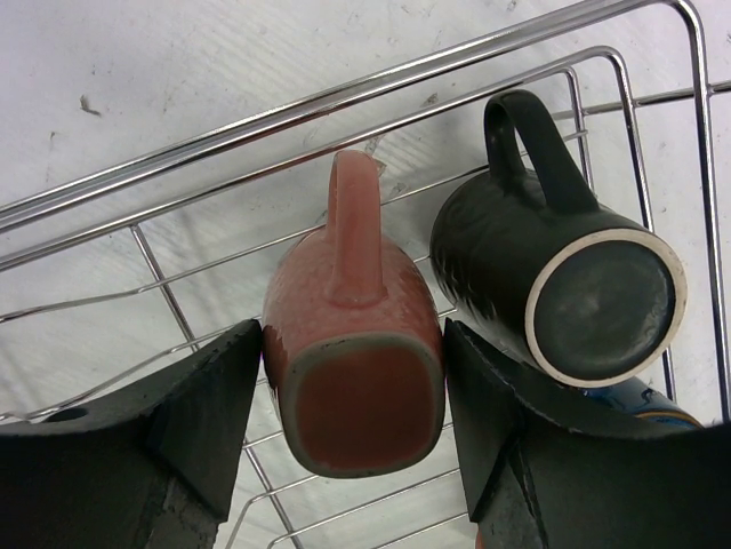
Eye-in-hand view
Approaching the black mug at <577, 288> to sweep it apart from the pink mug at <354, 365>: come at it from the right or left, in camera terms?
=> Left
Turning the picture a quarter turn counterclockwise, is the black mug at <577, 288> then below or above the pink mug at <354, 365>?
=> Above
